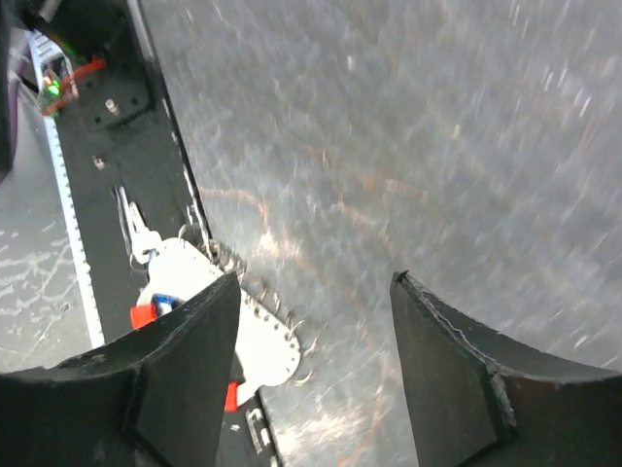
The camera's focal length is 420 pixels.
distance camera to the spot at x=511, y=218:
29.4 cm
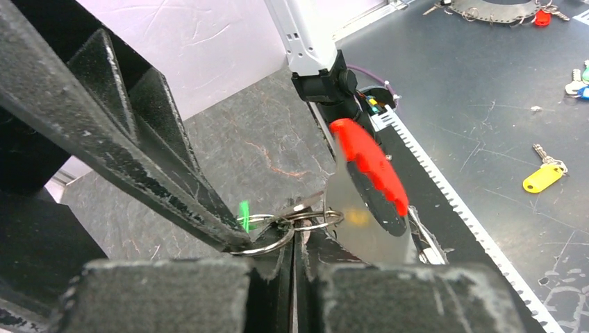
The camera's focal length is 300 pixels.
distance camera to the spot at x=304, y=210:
12.5 cm
